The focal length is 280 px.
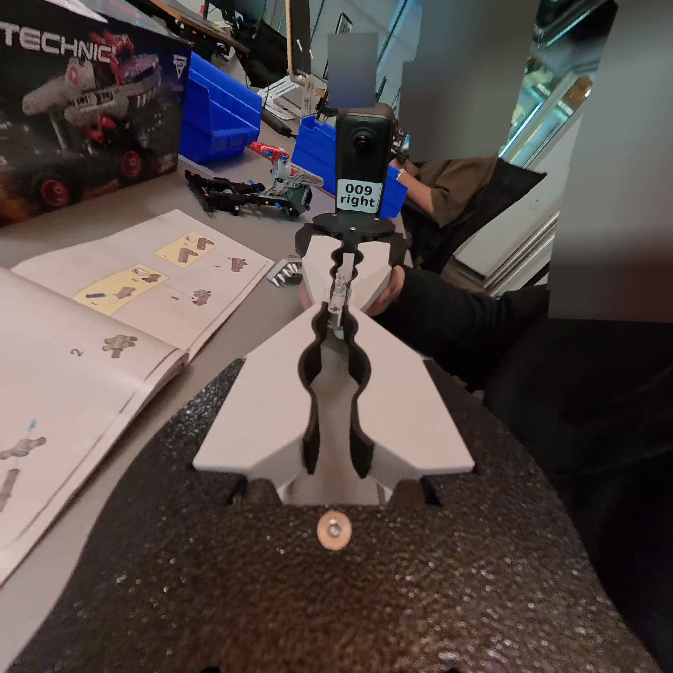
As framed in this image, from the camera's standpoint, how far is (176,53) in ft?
0.98

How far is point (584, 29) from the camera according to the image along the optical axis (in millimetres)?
3453

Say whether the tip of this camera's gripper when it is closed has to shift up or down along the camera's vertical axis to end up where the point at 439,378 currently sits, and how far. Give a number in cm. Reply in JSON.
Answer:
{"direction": "down", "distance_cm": 2.8}

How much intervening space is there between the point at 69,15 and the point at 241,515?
329 mm

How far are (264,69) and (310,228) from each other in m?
4.28

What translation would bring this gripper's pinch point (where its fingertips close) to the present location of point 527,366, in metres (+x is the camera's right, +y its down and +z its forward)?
(0.192, 0.045, 0.130)

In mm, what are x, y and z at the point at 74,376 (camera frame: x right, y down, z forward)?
(-138, 21, 149)

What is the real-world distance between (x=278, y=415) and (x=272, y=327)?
0.21m

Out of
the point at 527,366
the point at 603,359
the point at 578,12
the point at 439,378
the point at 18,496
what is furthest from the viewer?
the point at 578,12

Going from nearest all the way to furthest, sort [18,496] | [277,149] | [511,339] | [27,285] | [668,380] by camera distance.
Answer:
[18,496] < [27,285] < [668,380] < [511,339] < [277,149]

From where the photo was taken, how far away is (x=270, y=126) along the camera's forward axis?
2.900 ft

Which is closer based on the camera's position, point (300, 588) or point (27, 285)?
point (300, 588)

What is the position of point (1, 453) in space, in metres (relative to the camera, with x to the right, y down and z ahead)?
(-0.151, 0.053, 0.127)

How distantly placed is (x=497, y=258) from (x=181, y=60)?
4.44 metres

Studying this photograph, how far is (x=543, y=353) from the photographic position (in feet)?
0.92

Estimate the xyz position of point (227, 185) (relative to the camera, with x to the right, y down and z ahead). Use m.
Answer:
(-0.153, -0.212, 0.397)

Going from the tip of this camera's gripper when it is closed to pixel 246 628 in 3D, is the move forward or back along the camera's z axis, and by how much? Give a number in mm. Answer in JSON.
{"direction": "back", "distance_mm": 113}

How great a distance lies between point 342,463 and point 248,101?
0.67m

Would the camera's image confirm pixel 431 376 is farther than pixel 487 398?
No

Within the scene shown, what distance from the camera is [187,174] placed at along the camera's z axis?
37.8 centimetres

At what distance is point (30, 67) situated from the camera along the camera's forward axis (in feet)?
0.60

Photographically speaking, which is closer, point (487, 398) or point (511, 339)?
point (487, 398)

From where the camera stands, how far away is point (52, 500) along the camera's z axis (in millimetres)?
126

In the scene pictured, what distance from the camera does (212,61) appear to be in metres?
3.15

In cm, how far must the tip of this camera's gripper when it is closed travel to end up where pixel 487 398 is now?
22.4

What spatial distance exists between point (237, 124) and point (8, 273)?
1.823 ft

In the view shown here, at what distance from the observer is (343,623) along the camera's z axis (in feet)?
0.13
